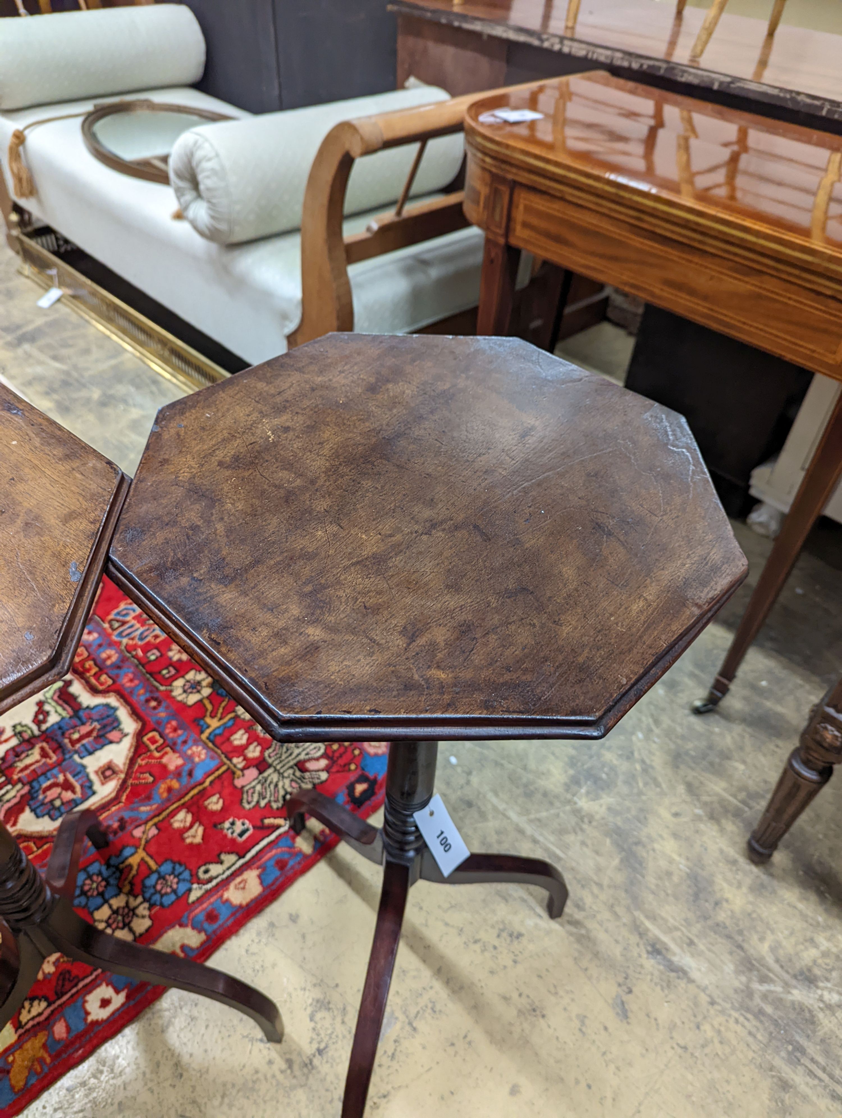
* **width of the white auction tag located at column 442, row 835:** 4 cm.
* **the white auction tag located at column 442, row 835 depth value:** 101 cm.
* **the tripod leg located at column 152, row 965 depth from viewpoint:** 101 cm.
* **the tripod leg located at column 152, row 965 - width:** 3 cm.
